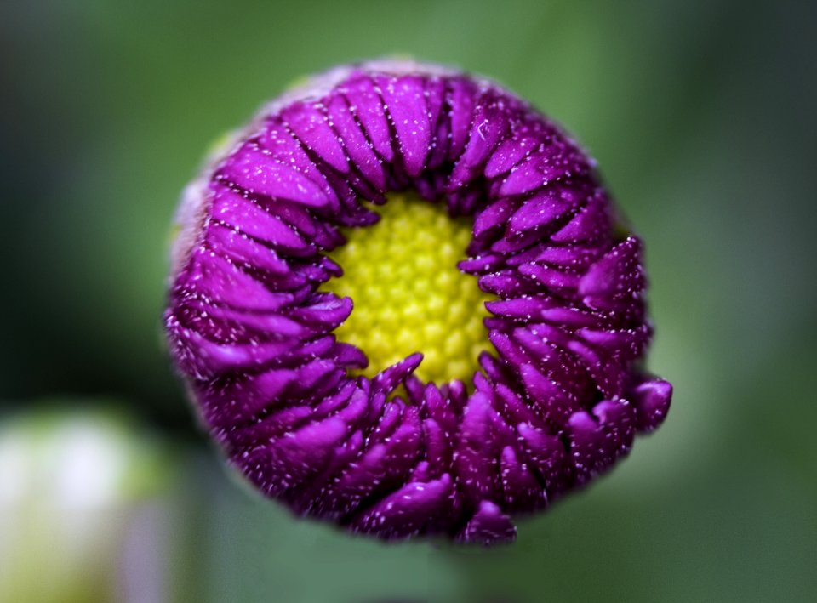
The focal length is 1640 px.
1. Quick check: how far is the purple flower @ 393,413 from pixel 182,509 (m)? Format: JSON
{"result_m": 0.030}
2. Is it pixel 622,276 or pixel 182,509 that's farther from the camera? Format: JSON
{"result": "pixel 182,509"}
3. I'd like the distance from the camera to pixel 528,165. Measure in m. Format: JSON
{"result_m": 0.066}
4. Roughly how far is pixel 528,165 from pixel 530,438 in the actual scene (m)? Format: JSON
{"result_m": 0.011}
